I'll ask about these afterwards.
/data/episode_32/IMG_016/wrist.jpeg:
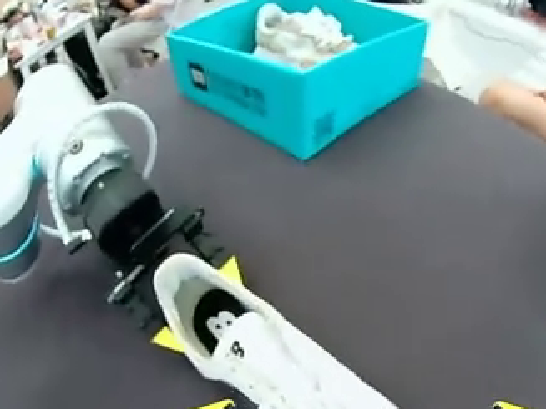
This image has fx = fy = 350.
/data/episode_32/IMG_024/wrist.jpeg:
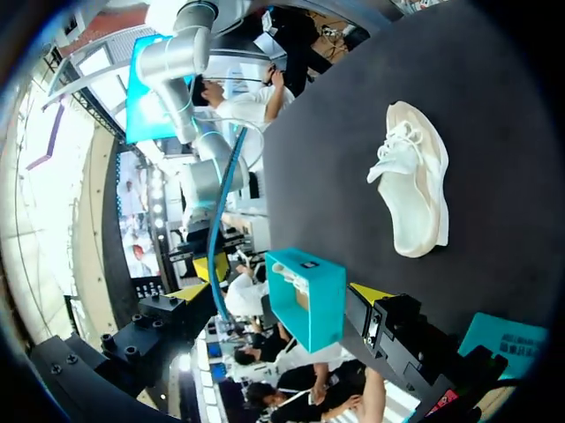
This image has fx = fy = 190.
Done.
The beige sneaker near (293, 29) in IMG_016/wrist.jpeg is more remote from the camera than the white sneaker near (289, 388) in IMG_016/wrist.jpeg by 37.0 centimetres.
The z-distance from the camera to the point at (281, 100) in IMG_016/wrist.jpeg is 45.4 centimetres.
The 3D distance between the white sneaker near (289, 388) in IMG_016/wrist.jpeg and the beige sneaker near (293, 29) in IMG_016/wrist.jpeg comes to 58.9 centimetres.
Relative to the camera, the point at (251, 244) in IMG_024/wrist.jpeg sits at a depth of 272.8 centimetres.
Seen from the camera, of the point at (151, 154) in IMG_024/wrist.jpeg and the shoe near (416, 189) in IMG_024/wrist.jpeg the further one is the point at (151, 154) in IMG_024/wrist.jpeg.
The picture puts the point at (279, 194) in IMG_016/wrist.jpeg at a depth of 46.6 centimetres.
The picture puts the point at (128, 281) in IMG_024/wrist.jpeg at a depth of 424.1 centimetres.
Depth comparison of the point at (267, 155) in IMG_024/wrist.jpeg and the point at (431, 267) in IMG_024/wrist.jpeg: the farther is the point at (267, 155) in IMG_024/wrist.jpeg.
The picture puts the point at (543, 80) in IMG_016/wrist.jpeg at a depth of 209.5 centimetres.
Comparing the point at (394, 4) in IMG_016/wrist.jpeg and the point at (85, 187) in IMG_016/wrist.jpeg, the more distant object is the point at (394, 4) in IMG_016/wrist.jpeg.
